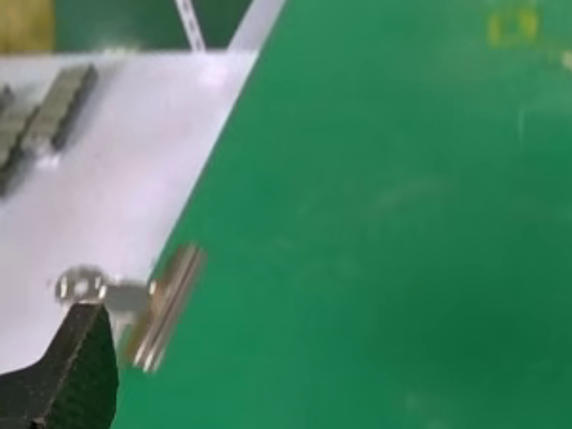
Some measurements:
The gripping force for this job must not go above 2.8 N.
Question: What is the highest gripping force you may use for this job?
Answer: The highest gripping force I may use is 2.8 N.

Question: For my depth test, please say which of point (x=367, y=304) and point (x=98, y=0) is the farther object. Answer in a sentence.
Answer: Point (x=98, y=0) is the farther one.

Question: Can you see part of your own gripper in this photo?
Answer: Yes, a dark part of it shows in the lower left corner.

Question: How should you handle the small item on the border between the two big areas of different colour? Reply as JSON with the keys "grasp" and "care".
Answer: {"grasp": "pinch it across its narrow bar", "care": "close gently, as its smooth surface may slip"}

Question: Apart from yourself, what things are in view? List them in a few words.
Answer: Shiny metal clip, grey ridged pieces, white surface, green surface.

Question: Between point (x=124, y=325) and the clip located at (x=143, y=307), what's the distance (centimetres)? Tell me briefly.
Answer: Just about 1.6 cm.

